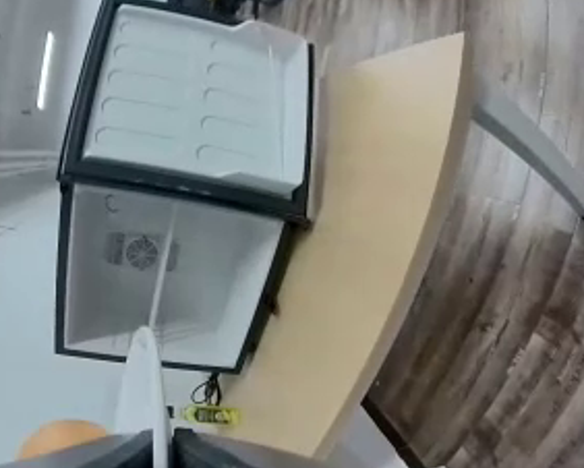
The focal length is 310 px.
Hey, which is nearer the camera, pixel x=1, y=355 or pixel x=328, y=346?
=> Pixel x=328, y=346
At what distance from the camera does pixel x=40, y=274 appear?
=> 129.3 cm
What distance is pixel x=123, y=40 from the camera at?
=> 47.1 cm
